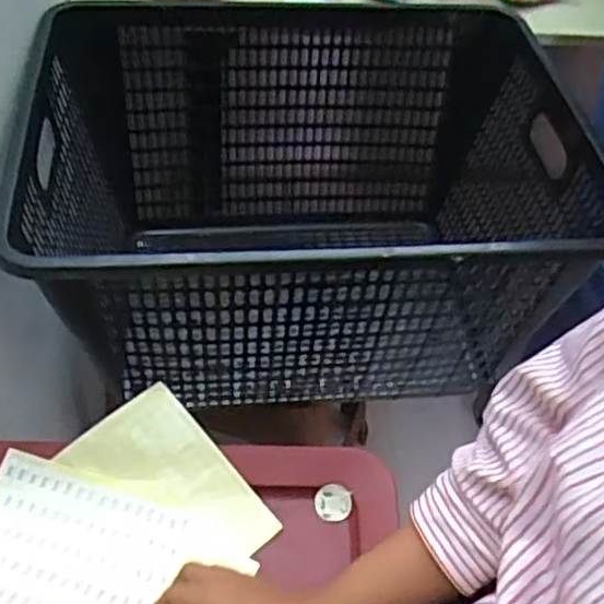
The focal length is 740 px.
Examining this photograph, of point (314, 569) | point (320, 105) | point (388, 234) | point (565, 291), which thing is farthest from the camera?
point (388, 234)

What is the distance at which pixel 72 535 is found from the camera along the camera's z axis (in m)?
0.576

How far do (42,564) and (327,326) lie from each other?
31.1 cm

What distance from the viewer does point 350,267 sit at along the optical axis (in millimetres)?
608

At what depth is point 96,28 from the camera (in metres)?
0.826

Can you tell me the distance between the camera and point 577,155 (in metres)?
0.752

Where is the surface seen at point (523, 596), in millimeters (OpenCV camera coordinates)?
(85, 112, 282)

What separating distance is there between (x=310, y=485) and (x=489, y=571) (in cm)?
23.1

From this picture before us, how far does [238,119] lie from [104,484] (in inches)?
21.34

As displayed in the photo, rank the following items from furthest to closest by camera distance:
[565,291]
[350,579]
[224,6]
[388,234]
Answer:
[388,234], [224,6], [565,291], [350,579]

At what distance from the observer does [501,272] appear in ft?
2.090

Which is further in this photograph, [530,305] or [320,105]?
[320,105]

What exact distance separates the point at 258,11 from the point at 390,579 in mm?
688

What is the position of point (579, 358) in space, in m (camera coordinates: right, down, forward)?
(0.140, 0.029, 0.371)

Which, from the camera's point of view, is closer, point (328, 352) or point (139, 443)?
point (139, 443)

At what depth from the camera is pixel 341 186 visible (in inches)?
41.42

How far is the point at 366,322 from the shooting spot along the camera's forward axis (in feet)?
2.279

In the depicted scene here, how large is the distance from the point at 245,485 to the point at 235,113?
1.766ft

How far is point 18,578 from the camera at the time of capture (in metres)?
0.554

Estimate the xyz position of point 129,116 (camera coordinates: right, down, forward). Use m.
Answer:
(-0.219, -0.235, 0.929)

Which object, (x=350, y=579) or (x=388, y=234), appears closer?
(x=350, y=579)

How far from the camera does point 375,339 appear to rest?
722 mm

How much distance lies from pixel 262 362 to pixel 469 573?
0.367 metres
